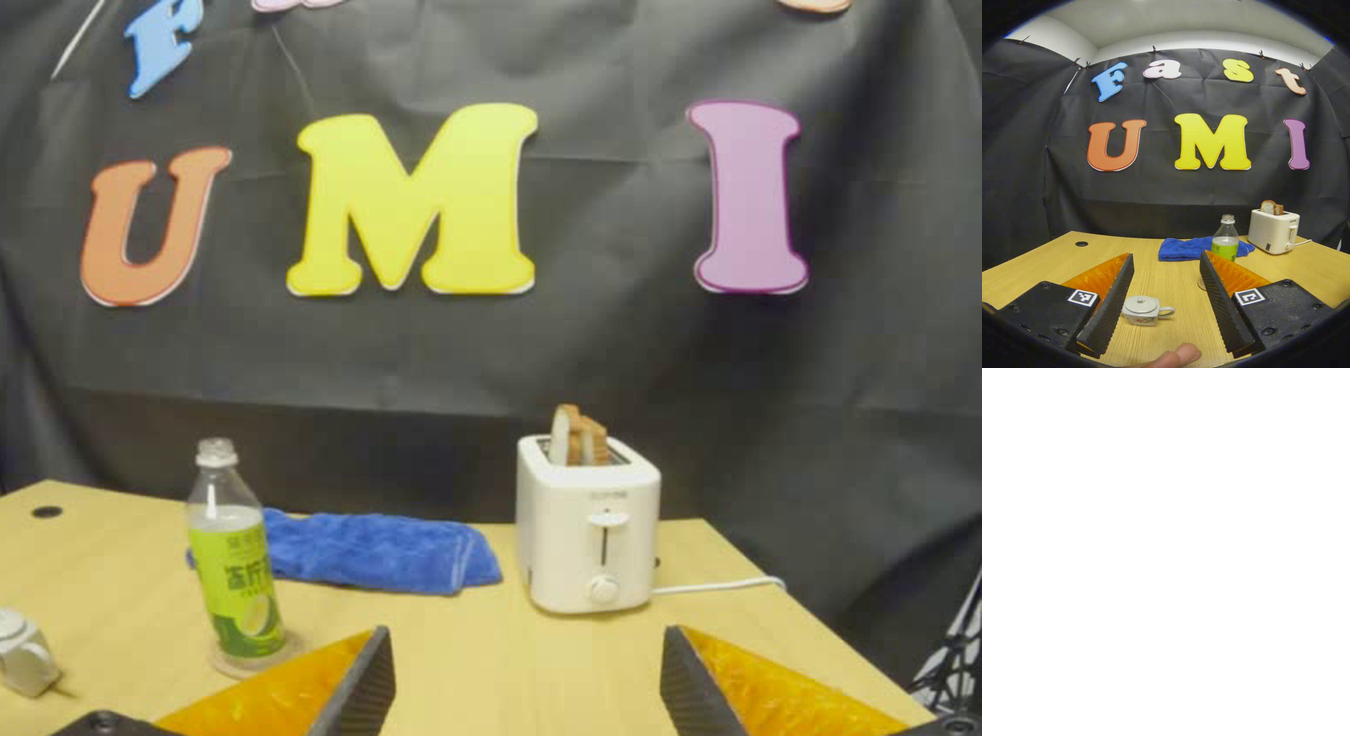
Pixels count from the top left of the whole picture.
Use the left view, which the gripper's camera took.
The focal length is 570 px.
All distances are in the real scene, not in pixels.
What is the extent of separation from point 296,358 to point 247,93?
0.578m

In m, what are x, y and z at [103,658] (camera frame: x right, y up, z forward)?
(-0.358, -0.278, 0.359)

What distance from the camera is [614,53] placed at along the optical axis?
2.546 ft

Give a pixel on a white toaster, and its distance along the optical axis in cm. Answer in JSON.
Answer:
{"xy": [587, 541], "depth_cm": 52.3}

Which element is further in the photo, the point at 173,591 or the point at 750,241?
the point at 750,241

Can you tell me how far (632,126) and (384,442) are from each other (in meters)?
0.661

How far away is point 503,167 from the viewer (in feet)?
2.652

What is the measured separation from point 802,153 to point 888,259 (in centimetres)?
22.1

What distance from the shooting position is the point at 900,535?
71.4 cm

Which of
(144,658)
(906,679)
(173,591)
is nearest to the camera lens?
(144,658)

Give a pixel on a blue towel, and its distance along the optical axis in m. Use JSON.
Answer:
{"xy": [370, 556], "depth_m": 0.658}

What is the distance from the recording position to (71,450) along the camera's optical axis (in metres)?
0.954

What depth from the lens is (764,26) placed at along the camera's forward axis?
2.322ft

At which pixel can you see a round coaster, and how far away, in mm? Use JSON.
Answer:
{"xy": [234, 665], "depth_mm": 389}

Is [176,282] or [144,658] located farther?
[176,282]

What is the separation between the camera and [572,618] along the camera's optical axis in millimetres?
533

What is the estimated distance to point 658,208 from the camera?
767mm

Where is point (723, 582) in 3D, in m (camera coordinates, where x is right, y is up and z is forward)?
(0.282, -0.289, 0.608)

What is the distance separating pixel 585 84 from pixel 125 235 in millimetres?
871

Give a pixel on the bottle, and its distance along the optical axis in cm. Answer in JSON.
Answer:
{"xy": [235, 583], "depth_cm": 39.2}

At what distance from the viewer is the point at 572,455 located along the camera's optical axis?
62.6 centimetres

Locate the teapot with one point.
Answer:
(11, 647)
